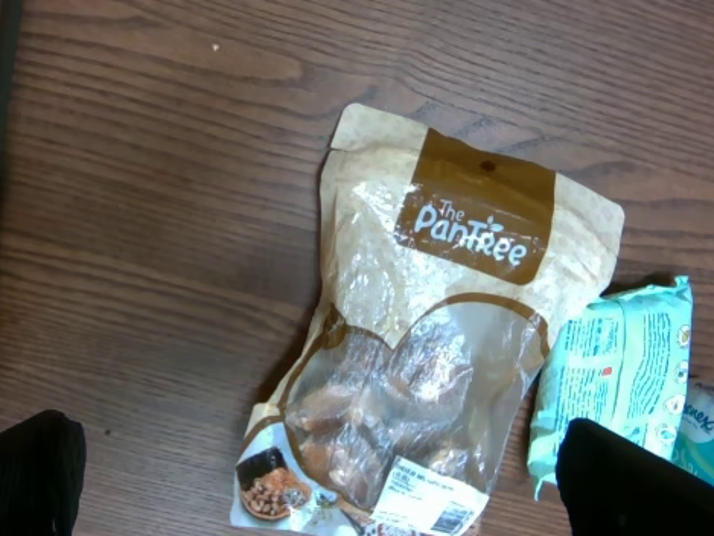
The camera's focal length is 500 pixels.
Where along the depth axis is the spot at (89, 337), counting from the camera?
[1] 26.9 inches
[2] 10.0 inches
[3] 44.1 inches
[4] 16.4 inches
[2]
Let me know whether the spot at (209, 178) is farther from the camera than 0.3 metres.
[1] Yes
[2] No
[2]
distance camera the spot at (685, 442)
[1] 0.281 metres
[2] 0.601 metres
[1]
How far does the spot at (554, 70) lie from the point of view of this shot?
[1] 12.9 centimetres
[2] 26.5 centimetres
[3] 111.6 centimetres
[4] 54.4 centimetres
[2]
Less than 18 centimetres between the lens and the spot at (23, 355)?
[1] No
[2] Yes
[1]
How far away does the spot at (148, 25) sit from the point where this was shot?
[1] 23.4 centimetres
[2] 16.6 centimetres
[1]
